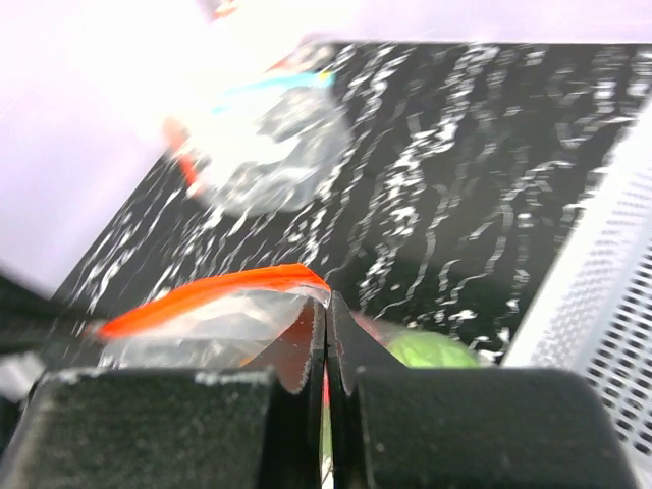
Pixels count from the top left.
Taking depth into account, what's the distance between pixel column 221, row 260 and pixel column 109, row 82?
Roughly 41 cm.
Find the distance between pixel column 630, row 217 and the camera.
Roughly 33 cm.
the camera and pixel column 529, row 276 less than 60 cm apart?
Yes.
